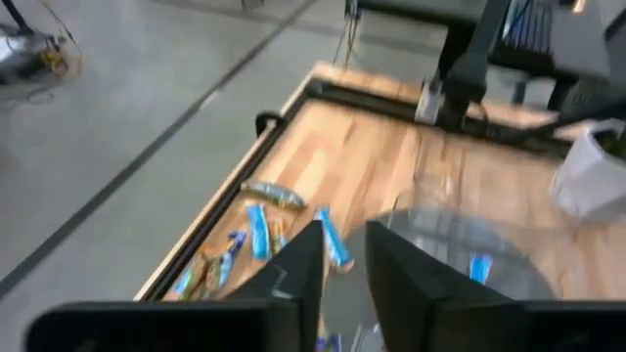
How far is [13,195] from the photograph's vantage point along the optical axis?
5.519 feet

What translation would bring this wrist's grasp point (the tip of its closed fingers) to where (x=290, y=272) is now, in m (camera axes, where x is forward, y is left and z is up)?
(-0.041, 0.016, -0.001)

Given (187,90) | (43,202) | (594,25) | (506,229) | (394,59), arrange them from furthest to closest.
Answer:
(394,59) > (187,90) > (43,202) > (594,25) > (506,229)

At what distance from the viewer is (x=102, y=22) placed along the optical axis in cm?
297.9

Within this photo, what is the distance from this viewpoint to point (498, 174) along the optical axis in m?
0.673

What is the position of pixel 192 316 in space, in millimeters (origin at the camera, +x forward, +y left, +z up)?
(35, 14, -15)

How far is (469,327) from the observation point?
0.044 m

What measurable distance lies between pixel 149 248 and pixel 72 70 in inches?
74.73

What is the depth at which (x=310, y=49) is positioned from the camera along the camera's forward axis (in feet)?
8.851

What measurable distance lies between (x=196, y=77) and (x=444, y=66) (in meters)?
1.964

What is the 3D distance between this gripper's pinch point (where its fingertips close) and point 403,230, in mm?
499

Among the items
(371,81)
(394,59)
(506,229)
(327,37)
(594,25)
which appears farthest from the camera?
(327,37)

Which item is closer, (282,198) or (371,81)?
(282,198)

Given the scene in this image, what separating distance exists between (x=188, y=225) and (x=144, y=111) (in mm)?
1048

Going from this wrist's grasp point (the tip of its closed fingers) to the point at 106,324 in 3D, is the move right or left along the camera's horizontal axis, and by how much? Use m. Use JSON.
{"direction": "left", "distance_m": 0.034}

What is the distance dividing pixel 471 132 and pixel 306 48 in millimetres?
2258

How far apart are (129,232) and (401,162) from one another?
55.62 inches

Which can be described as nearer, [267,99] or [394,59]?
[267,99]

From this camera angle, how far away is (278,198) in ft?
1.992

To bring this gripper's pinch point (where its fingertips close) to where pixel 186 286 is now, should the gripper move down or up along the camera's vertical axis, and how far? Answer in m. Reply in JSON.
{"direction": "down", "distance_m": 0.146}

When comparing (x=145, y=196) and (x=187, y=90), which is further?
(x=187, y=90)

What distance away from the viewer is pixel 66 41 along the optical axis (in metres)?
2.676

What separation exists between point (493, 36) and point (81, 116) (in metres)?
2.429

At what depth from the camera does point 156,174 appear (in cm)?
177.6

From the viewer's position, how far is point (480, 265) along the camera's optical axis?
0.531m

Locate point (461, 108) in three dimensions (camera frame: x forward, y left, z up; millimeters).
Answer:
(724, -334, 163)

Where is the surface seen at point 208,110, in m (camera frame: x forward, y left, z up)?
(2.154, 0.728, 0.470)
